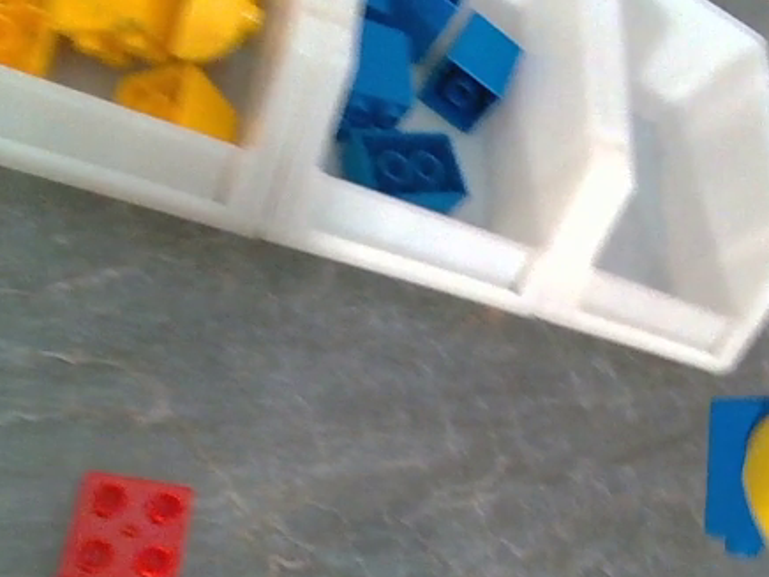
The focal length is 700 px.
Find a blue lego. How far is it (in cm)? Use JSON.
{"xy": [468, 83], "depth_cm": 32.6}
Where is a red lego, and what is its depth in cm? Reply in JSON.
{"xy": [122, 551], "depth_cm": 20.1}
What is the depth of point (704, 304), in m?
0.37
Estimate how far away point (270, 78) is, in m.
0.23
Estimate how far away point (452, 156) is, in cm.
30.6
